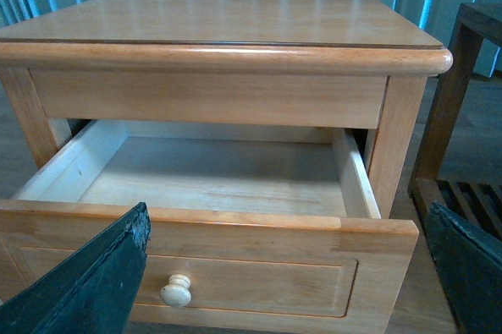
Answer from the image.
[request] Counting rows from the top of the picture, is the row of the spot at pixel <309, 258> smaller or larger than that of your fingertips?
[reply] The row number is larger for the spot at pixel <309, 258>.
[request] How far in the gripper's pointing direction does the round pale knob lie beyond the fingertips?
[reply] The round pale knob: 9.6 centimetres.
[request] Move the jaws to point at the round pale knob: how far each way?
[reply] 7.2 centimetres to the left and 17.9 centimetres down, roughly.
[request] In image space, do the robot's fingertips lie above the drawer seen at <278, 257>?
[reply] Yes.
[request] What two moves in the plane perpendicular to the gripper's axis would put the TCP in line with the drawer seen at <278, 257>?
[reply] The in-plane displacement from the gripper axis to the drawer seen at <278, 257> amounts to 1.2 centimetres to the right and 14.7 centimetres down.
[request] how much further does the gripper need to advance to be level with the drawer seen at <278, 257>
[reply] Roughly 10.6 centimetres.
